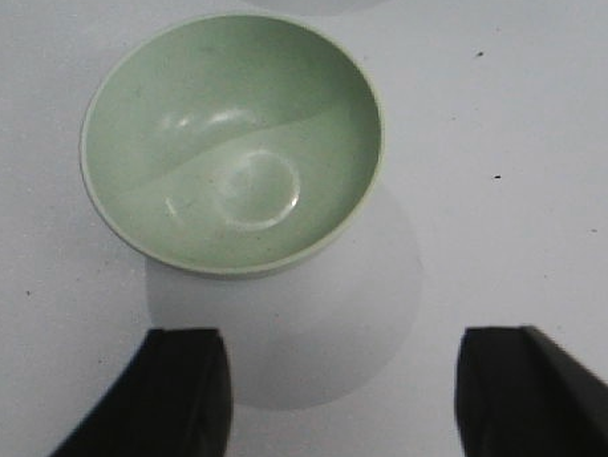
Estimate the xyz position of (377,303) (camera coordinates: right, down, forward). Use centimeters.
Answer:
(3.6, 3.7, 32.1)

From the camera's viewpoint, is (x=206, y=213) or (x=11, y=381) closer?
(x=11, y=381)

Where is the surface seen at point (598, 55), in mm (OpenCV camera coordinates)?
(173, -102, 378)

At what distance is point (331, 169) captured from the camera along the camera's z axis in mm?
344

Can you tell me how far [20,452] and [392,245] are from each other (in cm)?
19.4

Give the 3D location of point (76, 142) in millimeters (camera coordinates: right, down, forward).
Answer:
(-124, -47, 360)

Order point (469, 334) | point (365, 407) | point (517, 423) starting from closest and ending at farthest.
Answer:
point (517, 423), point (469, 334), point (365, 407)

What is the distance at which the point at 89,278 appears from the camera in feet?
1.079

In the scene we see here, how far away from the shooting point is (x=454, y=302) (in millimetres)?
320

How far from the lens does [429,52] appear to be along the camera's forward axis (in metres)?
0.381

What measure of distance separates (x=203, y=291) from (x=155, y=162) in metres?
0.078

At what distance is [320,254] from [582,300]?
130 mm

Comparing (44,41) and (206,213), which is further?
(44,41)

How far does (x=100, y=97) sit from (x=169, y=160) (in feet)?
0.192

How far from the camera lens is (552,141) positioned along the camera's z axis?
0.355 meters

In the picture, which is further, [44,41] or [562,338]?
[44,41]

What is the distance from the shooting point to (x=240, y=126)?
364mm

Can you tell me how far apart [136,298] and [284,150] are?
4.32 inches

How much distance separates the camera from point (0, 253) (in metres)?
0.334

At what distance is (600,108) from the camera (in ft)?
1.191

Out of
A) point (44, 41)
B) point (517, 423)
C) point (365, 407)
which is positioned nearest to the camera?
point (517, 423)

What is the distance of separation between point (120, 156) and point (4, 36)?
13.0cm

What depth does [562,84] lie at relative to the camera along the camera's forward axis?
0.370 meters
